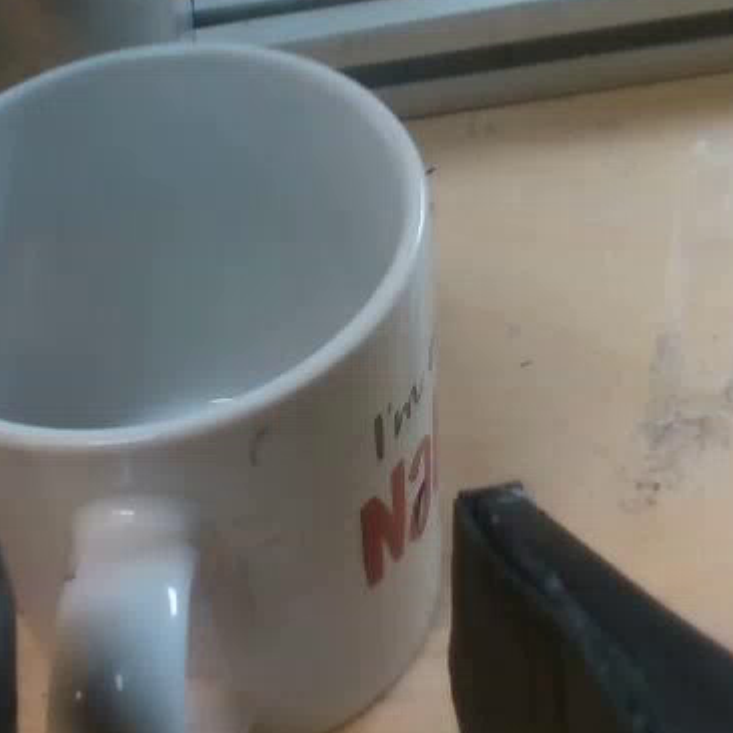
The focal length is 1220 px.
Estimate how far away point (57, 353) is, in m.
0.226
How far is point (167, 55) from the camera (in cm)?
19.7
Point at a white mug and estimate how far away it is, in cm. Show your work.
Position in the image: (147, 281)
Endpoints: (61, 68), (347, 717)
Span in the image = sqrt((347 - 61)^2 + (717 - 68)^2) = 709 px
True span: about 12.1 cm
Distance from the camera = focal length * true span / span in the image = 1220 * 12.1 / 709 = 20.8 cm
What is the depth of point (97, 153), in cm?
20.6
